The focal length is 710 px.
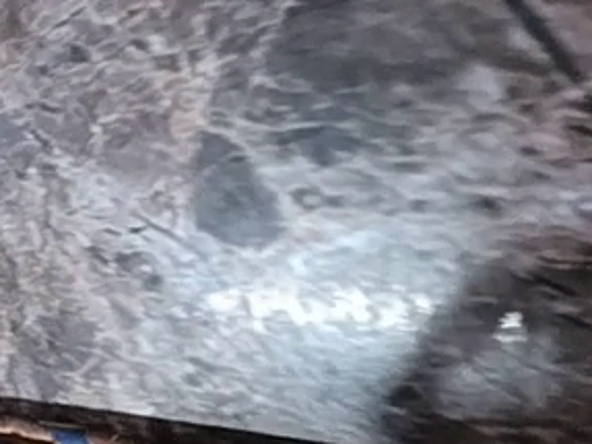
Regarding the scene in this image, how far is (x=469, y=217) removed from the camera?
8.0 centimetres

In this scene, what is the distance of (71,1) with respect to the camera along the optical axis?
10.3cm

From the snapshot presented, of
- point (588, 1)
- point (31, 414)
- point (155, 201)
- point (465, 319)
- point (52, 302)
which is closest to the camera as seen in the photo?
point (588, 1)

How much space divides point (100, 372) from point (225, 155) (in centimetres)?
6.3

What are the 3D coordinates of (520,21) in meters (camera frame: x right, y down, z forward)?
(0.023, -0.021, 0.068)

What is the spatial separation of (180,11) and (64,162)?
0.039 meters

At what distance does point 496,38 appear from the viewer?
7.0 cm

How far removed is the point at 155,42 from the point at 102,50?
0.012m

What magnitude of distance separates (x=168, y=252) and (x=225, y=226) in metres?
0.015

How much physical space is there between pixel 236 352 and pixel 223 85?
4.3cm

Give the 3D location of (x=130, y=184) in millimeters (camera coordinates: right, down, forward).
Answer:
(-26, -6, 110)

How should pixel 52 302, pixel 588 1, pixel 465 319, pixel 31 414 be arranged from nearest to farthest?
pixel 588 1, pixel 465 319, pixel 52 302, pixel 31 414

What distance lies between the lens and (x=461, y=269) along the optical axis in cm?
8.3

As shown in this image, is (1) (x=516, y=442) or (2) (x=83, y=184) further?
(2) (x=83, y=184)

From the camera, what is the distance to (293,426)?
4.36 inches

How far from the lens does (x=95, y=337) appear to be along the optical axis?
13.2 cm

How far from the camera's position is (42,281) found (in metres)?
0.136

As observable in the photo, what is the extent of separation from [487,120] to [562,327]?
2.6 cm

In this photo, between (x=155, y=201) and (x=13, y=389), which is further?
(x=13, y=389)

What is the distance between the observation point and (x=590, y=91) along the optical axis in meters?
0.067

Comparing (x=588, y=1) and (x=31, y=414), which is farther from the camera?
(x=31, y=414)

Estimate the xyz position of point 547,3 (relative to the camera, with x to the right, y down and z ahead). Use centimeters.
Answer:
(2.5, -2.2, 6.6)

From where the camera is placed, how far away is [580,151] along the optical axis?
0.070 metres
